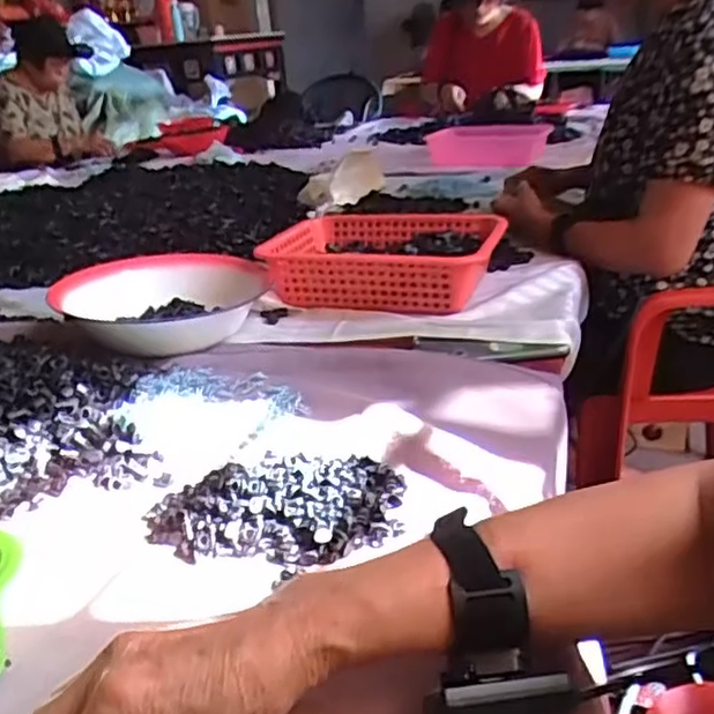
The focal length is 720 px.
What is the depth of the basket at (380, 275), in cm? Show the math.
Edges: (253, 253), (495, 250)
Real span: about 33.1 cm
Span in the image = sqrt((495 - 253)^2 + (253 - 250)^2) = 242 px
Depth = focal length * real span / span in the image = 720 * 33.1 / 242 = 98.5 cm
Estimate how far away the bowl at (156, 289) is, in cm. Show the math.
Edges: (47, 291), (266, 291)
Real span: about 26.5 cm
Span in the image = 266 - 47 = 219 px
Depth = focal length * real span / span in the image = 720 * 26.5 / 219 = 87.1 cm
